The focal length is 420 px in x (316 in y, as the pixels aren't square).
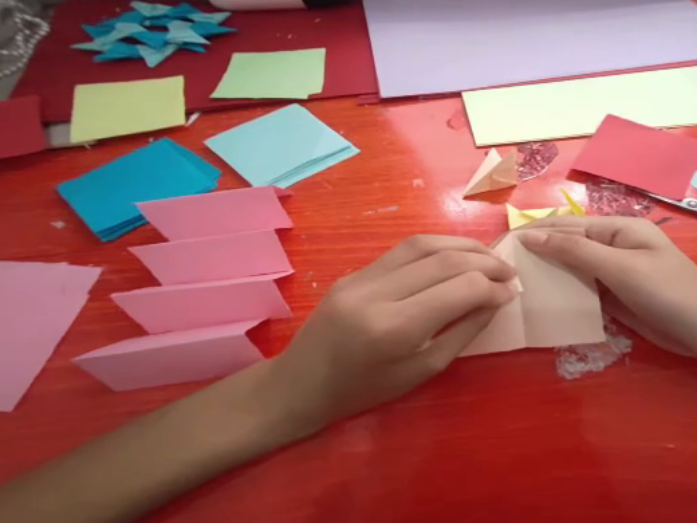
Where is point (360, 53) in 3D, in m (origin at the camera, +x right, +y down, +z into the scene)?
(0.010, -0.235, 0.352)

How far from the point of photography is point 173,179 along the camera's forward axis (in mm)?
323

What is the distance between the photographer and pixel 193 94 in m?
0.365

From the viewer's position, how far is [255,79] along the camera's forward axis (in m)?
0.358

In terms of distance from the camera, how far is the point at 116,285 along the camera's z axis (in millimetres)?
295

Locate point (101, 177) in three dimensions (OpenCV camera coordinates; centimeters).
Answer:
(-16.3, -7.9, 33.8)

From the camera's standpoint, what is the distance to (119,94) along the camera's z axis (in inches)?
14.73

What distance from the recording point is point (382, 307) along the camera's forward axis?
156mm

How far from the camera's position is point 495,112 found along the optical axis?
0.942 feet

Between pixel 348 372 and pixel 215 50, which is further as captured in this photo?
pixel 215 50

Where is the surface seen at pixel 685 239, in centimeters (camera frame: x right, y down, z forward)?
(19.8, -1.5, 21.0)

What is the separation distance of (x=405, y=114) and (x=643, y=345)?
258 mm

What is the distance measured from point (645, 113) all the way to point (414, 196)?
185mm

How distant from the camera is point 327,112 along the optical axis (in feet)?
1.071

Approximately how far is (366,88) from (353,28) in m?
0.108

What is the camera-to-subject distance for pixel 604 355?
0.637 feet

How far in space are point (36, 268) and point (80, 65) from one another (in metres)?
0.233

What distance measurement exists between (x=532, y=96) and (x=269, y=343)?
0.285 m

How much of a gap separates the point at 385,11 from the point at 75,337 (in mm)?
404

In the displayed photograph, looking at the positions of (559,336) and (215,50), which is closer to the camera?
(559,336)

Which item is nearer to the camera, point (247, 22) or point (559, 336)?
point (559, 336)
